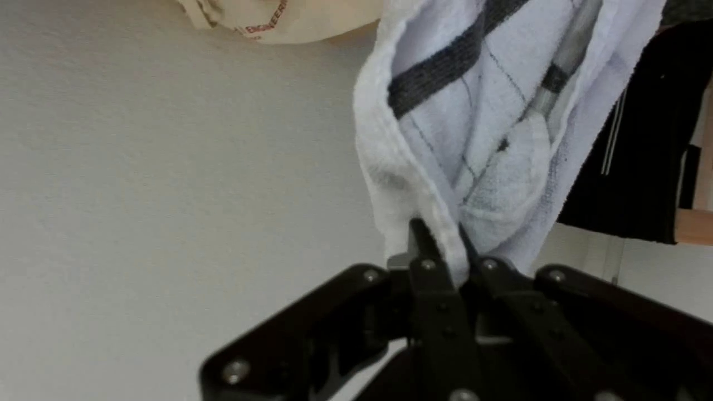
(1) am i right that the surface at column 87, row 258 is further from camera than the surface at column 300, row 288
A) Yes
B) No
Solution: B)
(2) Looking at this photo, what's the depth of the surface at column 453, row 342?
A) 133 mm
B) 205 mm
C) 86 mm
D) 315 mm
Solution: C)
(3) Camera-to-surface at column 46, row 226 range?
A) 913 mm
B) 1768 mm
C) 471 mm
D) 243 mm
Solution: C)
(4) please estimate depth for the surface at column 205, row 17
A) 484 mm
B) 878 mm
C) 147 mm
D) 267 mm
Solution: A)
